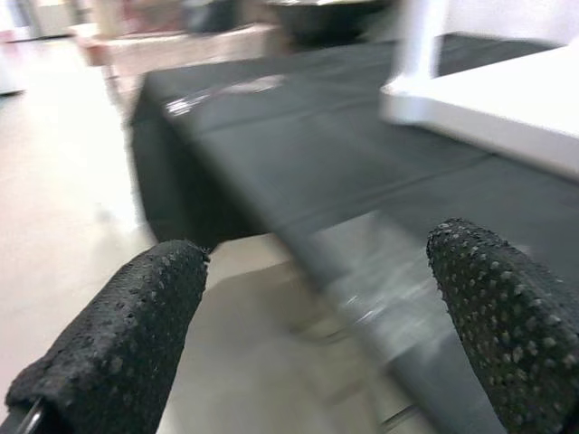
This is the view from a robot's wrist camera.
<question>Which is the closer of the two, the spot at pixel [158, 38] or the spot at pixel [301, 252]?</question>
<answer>the spot at pixel [301, 252]</answer>
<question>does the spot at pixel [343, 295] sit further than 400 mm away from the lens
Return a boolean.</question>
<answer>false</answer>
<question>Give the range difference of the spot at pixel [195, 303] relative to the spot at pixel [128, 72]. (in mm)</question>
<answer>around -904 mm</answer>
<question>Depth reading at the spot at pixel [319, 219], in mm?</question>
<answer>around 238 mm</answer>
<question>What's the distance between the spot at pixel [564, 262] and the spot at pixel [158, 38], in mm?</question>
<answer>around 1099 mm</answer>
